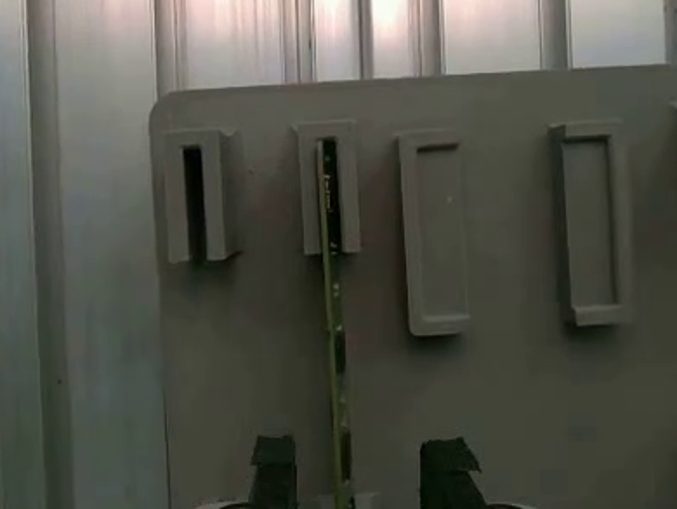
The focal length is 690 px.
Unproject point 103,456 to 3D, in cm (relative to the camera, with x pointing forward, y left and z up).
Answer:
(21.5, 7.3, -6.2)

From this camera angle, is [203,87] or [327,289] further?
[203,87]

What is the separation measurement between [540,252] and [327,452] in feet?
0.285

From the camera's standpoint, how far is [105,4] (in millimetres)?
205

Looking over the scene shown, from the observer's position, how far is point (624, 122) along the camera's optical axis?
206 millimetres

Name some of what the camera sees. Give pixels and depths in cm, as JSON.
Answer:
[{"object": "grey holder tray", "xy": [509, 365], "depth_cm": 21.1}]

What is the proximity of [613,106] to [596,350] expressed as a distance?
73 mm

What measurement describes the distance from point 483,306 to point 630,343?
46 mm

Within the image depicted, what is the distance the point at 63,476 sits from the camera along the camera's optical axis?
0.216m

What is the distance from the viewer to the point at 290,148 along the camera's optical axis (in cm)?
20.3

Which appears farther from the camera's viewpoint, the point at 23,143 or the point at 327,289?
the point at 23,143

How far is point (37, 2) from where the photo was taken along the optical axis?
0.207 metres

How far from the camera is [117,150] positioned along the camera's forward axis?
20.8 centimetres

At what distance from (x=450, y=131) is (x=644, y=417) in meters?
0.106

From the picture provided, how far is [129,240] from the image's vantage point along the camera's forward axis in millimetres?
210

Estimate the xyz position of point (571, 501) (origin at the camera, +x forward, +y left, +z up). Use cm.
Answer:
(21.6, -7.0, -7.4)

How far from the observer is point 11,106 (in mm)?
206
